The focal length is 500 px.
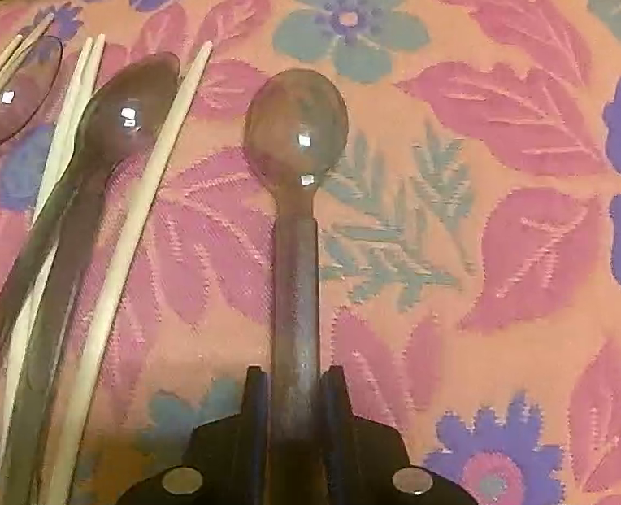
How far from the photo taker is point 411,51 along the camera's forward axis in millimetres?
174

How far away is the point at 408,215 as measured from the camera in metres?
0.148

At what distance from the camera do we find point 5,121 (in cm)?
17.4

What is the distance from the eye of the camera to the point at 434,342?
0.133 meters

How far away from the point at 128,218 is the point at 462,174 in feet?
0.348

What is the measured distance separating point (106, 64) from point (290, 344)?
0.138m

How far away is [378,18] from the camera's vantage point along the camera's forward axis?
182 mm

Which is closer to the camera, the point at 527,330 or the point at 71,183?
the point at 527,330

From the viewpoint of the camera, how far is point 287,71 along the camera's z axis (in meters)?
0.163

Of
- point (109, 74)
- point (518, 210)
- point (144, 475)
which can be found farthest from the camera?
point (109, 74)

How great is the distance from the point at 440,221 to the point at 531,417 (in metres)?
0.063

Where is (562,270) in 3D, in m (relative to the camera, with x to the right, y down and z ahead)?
(0.077, 0.005, 0.138)

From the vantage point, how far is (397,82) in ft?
0.551

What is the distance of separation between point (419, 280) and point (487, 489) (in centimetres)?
6.2

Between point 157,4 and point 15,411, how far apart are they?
0.173 meters

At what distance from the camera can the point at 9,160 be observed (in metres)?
0.166

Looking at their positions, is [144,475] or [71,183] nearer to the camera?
[144,475]

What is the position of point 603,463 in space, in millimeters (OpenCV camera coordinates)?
(84, 59, 116)

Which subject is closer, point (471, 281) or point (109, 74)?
point (471, 281)

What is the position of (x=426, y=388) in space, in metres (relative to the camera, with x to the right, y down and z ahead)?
(0.031, 0.036, 0.128)

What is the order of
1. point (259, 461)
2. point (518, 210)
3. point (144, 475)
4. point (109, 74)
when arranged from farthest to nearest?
1. point (109, 74)
2. point (518, 210)
3. point (144, 475)
4. point (259, 461)

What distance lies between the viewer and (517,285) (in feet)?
0.451

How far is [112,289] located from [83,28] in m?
0.132
